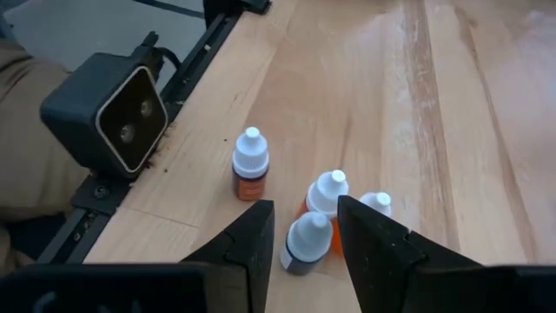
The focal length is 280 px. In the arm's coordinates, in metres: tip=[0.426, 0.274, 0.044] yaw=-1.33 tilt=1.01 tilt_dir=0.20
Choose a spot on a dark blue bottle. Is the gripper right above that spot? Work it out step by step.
Dark blue bottle: pixel (306, 245)
Spot straight below the gripper: (305, 208)
Offset right in the image ≈ 0.000 m
Offset up in the image ≈ -0.011 m
Image right, in the arm's axes = (cos(yaw), sin(yaw)) = (cos(-1.33), sin(-1.33)) = (0.238, -0.971)
Image up, in the arm's axes = (-sin(yaw), cos(yaw)) = (0.971, 0.238)
Move = offset right × image right + offset up × image up = 0.000 × (0.238, -0.971) + (-0.011) × (0.971, 0.238) = (-0.011, -0.003) m
Goal = tip + move = (0.426, 0.274) + (-0.011, -0.003) = (0.415, 0.271) m
Length of the move = √((-0.011)² + (-0.003)²) = 0.011 m
Lined up (within 0.02 m)? 0.011 < 0.02, so yes
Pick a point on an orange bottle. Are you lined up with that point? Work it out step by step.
Orange bottle: pixel (327, 199)
Spot straight below the gripper: (305, 208)
Offset right in the image ≈ 0.010 m
Offset up in the image ≈ 0.008 m
Image right, in the arm's axes = (cos(yaw), sin(yaw)) = (cos(-1.33), sin(-1.33)) = (0.238, -0.971)
Image up, in the arm's axes = (-sin(yaw), cos(yaw)) = (0.971, 0.238)
Move = offset right × image right + offset up × image up = 0.010 × (0.238, -0.971) + 0.008 × (0.971, 0.238) = (0.010, -0.008) m
Goal = tip + move = (0.426, 0.274) + (0.010, -0.008) = (0.436, 0.266) m
Length of the move = √(0.010² + (-0.008)²) = 0.013 m
Lined up (within 0.02 m)? 0.013 < 0.02, so yes
